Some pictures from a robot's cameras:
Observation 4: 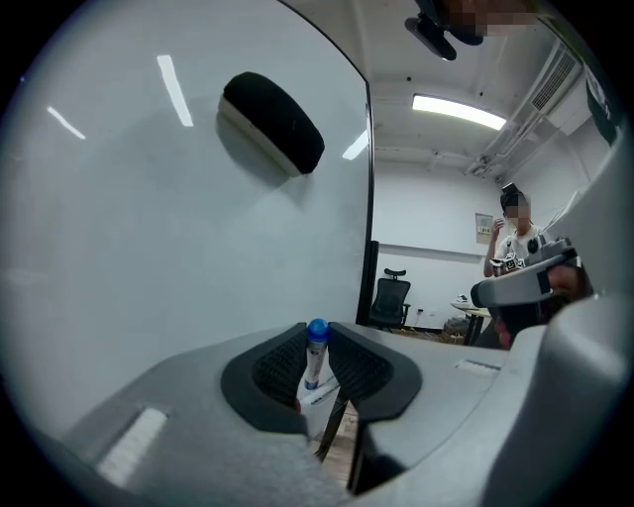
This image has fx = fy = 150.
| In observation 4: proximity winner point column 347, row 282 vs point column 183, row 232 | point column 183, row 232 |
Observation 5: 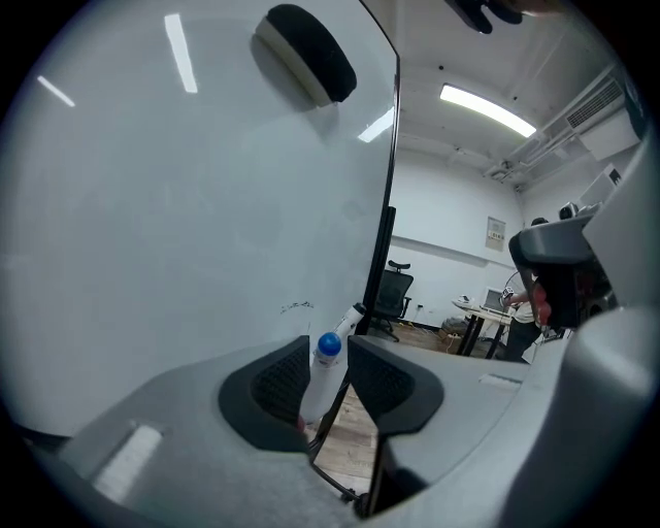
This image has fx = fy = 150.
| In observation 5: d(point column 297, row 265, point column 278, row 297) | 0.037m |
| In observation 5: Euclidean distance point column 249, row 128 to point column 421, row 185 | 3.247m |
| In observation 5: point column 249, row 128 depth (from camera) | 0.088m |
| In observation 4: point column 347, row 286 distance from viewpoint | 0.265m |
